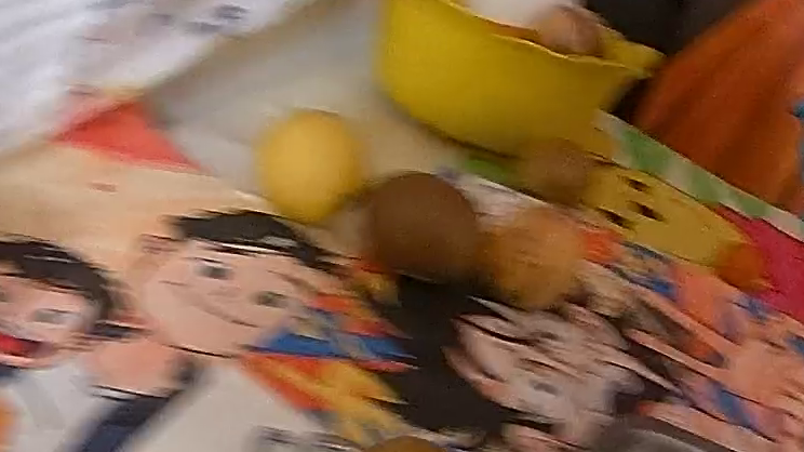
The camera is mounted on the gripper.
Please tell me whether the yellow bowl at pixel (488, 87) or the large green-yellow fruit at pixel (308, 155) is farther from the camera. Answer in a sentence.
Checking the yellow bowl at pixel (488, 87) against the large green-yellow fruit at pixel (308, 155), the farther from the camera turns out to be the yellow bowl.
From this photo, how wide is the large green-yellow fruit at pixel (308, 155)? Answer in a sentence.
The width across the large green-yellow fruit at pixel (308, 155) works out to 54 millimeters.
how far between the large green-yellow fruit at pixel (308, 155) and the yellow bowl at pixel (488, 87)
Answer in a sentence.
The vector from the large green-yellow fruit at pixel (308, 155) to the yellow bowl at pixel (488, 87) has a length of 171 millimeters.
